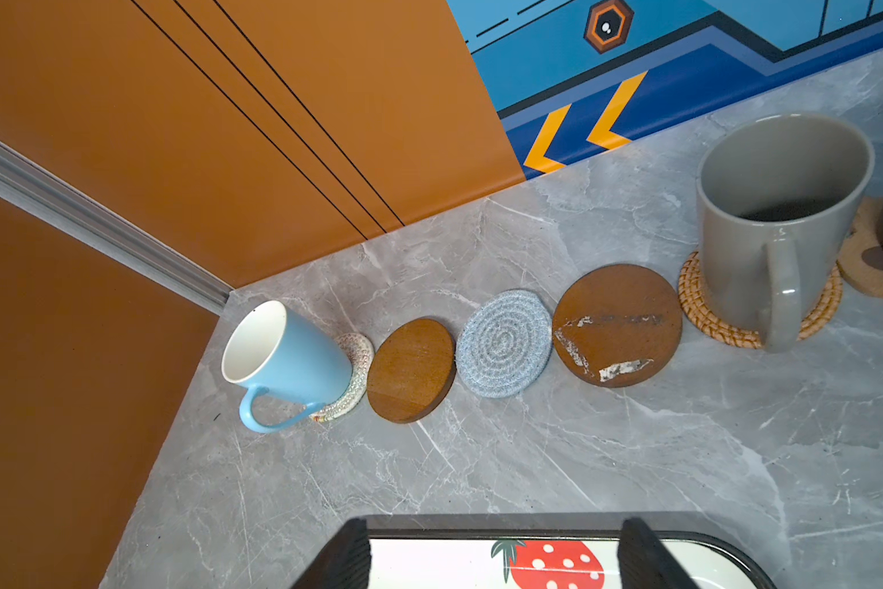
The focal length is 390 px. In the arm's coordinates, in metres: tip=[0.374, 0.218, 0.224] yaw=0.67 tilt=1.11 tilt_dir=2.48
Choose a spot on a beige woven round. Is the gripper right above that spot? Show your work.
Beige woven round: at (743, 339)
Going straight down, the gripper lands at: (637, 572)
Gap right in the image: about 0.105 m
Gap up in the image: about 0.136 m
Image right, in the arm's axes = (cos(yaw), sin(yaw)) = (cos(0.67), sin(0.67)) = (0.784, 0.621)
Image up, in the arm's axes = (-sin(yaw), cos(yaw)) = (-0.621, 0.784)
Move = gap right * image right + gap up * image up = 0.105 * (0.784, 0.621) + 0.136 * (-0.621, 0.784) = (-0.002, 0.172) m
Goal = tip + move = (0.374, 0.218) + (-0.002, 0.172) = (0.372, 0.390) m
Length of the move = sqrt((-0.002)^2 + 0.172^2) = 0.172 m
Lined up (within 0.02 m)? 0.172 >= 0.02, so no
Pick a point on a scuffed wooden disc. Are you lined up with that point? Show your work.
Scuffed wooden disc: at (617, 322)
Going straight down, the gripper lands at: (637, 572)
Gap right in the image: about 0.019 m, ignoring height (the point only appears left of the landing spot because of the viewpoint)
Gap up in the image: about 0.170 m
Image right, in the arm's axes = (cos(yaw), sin(yaw)) = (cos(0.67), sin(0.67)) = (0.784, 0.621)
Image up, in the arm's axes = (-sin(yaw), cos(yaw)) = (-0.621, 0.784)
Move = gap right * image right + gap up * image up = 0.019 * (0.784, 0.621) + 0.170 * (-0.621, 0.784) = (-0.091, 0.145) m
Goal = tip + move = (0.374, 0.218) + (-0.091, 0.145) = (0.283, 0.363) m
Length of the move = sqrt((-0.091)^2 + 0.145^2) = 0.171 m
Lined up (within 0.02 m)? 0.171 >= 0.02, so no
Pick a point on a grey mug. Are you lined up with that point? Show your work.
Grey mug: at (785, 174)
Going straight down, the gripper lands at: (637, 572)
Gap right in the image: about 0.144 m
Gap up in the image: about 0.195 m
Image right, in the arm's axes = (cos(yaw), sin(yaw)) = (cos(0.67), sin(0.67)) = (0.784, 0.621)
Image up, in the arm's axes = (-sin(yaw), cos(yaw)) = (-0.621, 0.784)
Move = gap right * image right + gap up * image up = 0.144 * (0.784, 0.621) + 0.195 * (-0.621, 0.784) = (-0.008, 0.242) m
Goal = tip + move = (0.374, 0.218) + (-0.008, 0.242) = (0.366, 0.460) m
Length of the move = sqrt((-0.008)^2 + 0.242^2) = 0.242 m
Lined up (within 0.02 m)? 0.242 >= 0.02, so no
